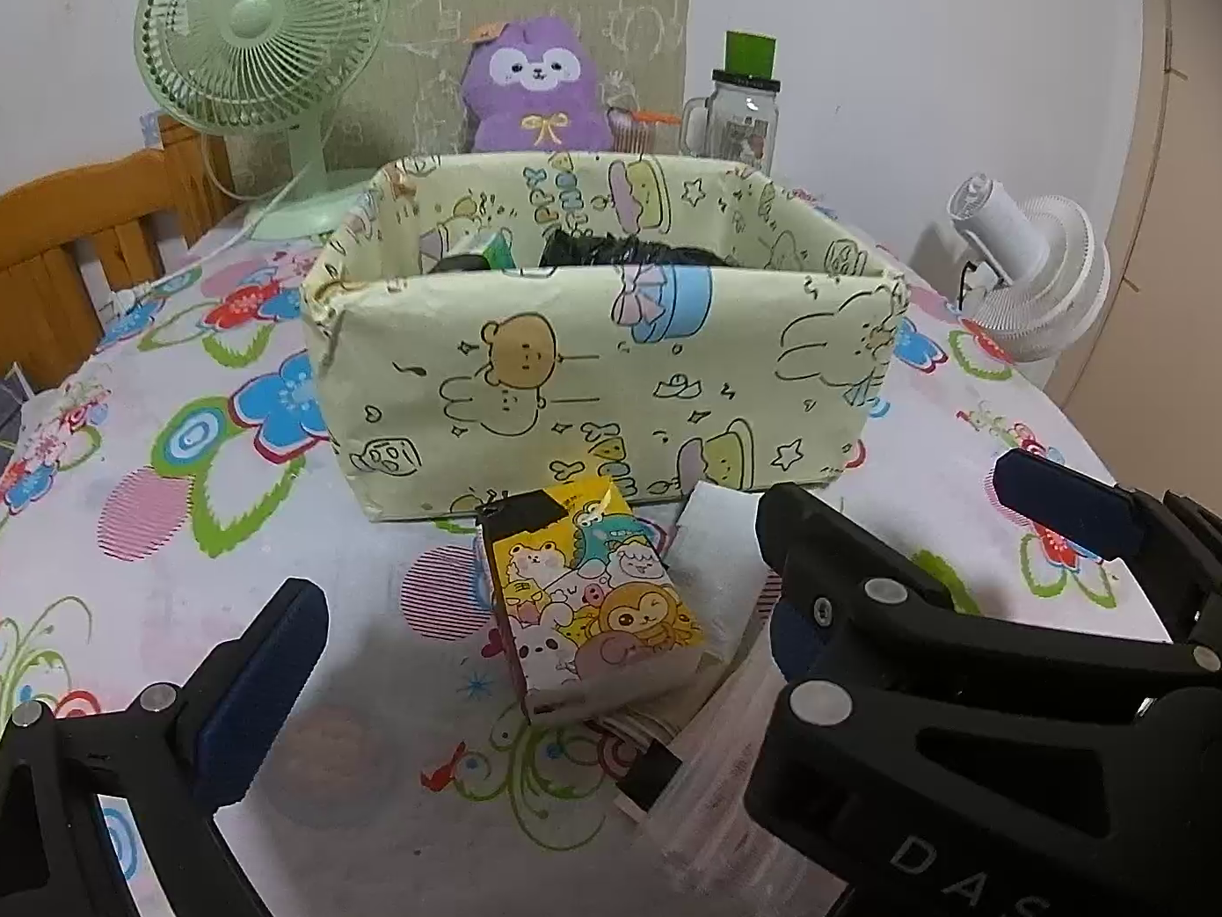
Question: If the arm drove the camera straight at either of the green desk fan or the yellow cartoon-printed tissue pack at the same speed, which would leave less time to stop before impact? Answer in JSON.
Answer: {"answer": "the yellow cartoon-printed tissue pack"}

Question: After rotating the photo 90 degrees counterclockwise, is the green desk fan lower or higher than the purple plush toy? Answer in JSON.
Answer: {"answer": "lower"}

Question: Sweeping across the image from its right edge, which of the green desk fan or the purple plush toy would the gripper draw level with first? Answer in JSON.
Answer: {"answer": "the purple plush toy"}

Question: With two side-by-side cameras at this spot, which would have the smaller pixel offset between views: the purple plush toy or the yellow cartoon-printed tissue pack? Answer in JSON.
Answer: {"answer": "the purple plush toy"}

